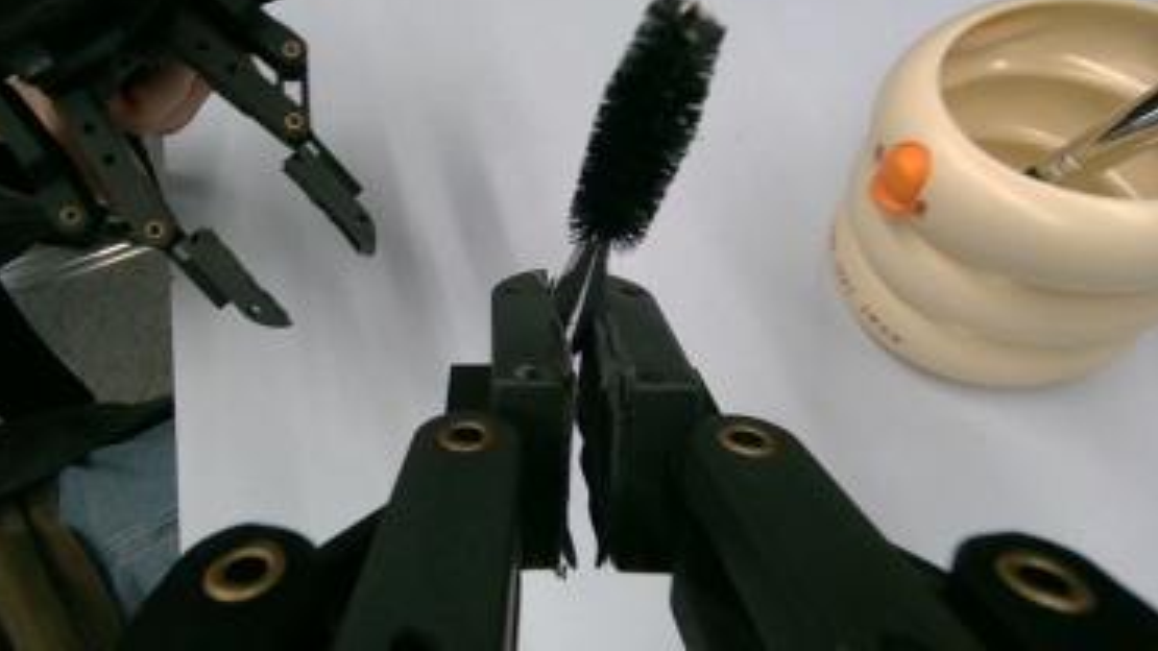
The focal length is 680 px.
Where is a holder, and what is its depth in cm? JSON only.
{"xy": [990, 261], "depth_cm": 18.8}
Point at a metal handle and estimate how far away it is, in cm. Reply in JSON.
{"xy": [1103, 142], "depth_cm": 20.0}
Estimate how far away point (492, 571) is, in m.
0.055
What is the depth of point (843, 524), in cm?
5.8
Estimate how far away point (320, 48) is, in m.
0.425
